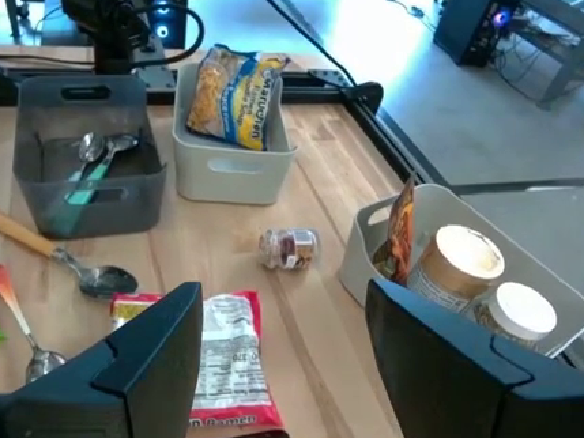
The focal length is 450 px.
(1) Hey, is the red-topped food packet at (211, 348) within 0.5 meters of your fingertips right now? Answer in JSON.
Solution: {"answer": true}
